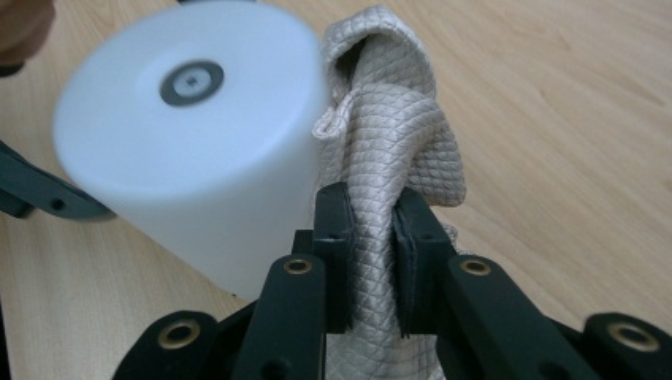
Q1. What's the distance to the spot at pixel [157, 78] from the camera position?
A1. 10.4 cm.

Q2. what's the real distance the spot at pixel [157, 78] to the beige quilted cloth @ [397, 173]
A2. 7.7 cm.

Q3. distance camera the spot at pixel [70, 333]
A3. 18.7 cm.

Q4. Now find how far the spot at pixel [593, 117] is from the spot at pixel [70, 333].
A4. 34.2 cm.

Q5. The spot at pixel [87, 263] or the beige quilted cloth @ [397, 173], which one's closer?
A5. The beige quilted cloth @ [397, 173].

Q6. Which of the spot at pixel [379, 349] and the spot at pixel [132, 338] is at the front, depth-wise?
A6. The spot at pixel [379, 349].

